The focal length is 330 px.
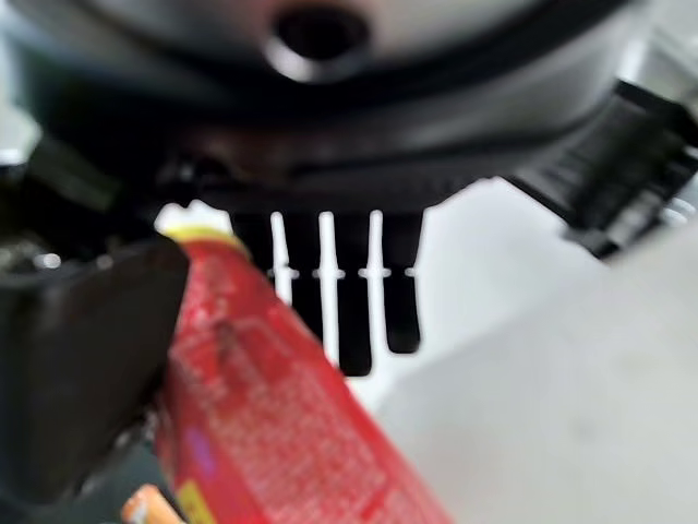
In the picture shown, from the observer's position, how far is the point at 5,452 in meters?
0.060

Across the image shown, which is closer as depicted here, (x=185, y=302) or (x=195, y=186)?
(x=195, y=186)

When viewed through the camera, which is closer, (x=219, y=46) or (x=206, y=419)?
(x=219, y=46)

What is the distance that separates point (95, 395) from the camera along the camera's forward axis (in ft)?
0.204

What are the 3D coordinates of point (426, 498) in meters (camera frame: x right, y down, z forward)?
(0.019, 0.053, 0.078)

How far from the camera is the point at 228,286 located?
0.087 meters

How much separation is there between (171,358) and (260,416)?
0.080ft

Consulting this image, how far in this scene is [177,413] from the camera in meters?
0.074

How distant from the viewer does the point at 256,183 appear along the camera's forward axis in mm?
60

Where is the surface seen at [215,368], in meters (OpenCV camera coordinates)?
(-0.030, 0.022, 0.075)

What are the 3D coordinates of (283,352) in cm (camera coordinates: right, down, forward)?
(-1.6, 2.0, 8.1)

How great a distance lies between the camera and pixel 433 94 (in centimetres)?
5.1

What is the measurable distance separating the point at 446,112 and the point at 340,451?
0.233 feet

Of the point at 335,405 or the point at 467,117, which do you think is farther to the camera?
the point at 335,405

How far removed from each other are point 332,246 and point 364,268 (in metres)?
0.018

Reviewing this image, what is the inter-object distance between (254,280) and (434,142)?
0.060m

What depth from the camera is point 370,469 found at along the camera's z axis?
0.075 metres

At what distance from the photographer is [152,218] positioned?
6.4 centimetres

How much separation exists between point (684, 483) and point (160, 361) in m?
0.335

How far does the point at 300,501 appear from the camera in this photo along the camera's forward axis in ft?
0.223

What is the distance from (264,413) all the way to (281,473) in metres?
0.012
